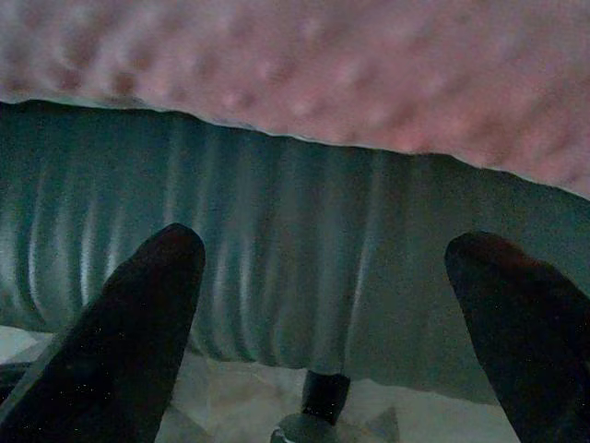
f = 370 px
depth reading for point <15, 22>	11.2 centimeters
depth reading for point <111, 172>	18.0 centimeters
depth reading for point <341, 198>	15.5 centimeters
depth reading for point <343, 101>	11.6 centimeters
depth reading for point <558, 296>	6.7 centimeters
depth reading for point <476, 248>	8.9 centimeters
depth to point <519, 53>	9.7 centimeters
